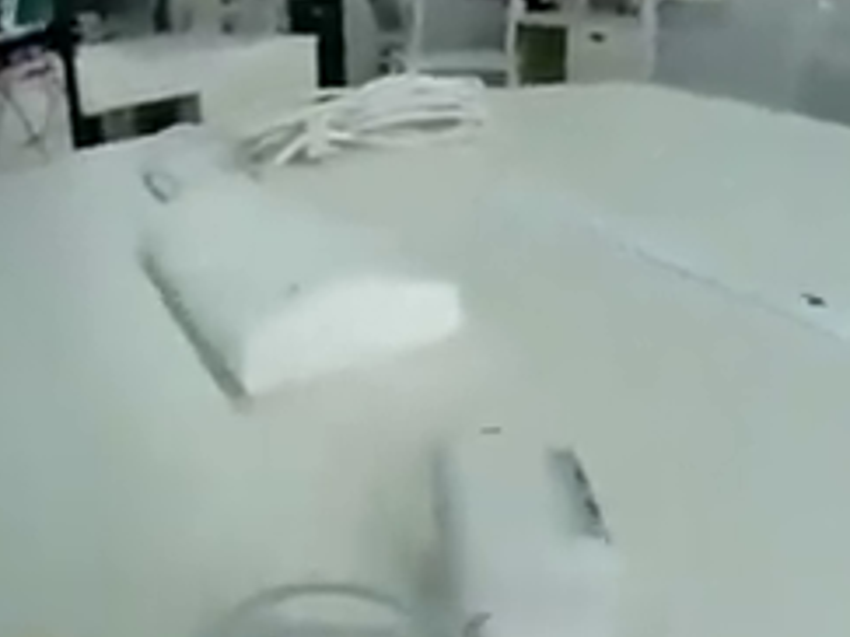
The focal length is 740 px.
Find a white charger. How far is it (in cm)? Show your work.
Pixel: (536, 572)
Edge pixels: (448, 556), (608, 534)
Apparent size = √((608 - 448)² + (556 - 534)²) = 162 px
Physical size ≈ 3.3 cm
Depth = focal length × physical size / apparent size = 740 × 3.3 / 162 = 15.1 cm
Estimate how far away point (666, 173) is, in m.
0.563
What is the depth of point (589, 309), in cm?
33.6
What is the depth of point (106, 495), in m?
0.215
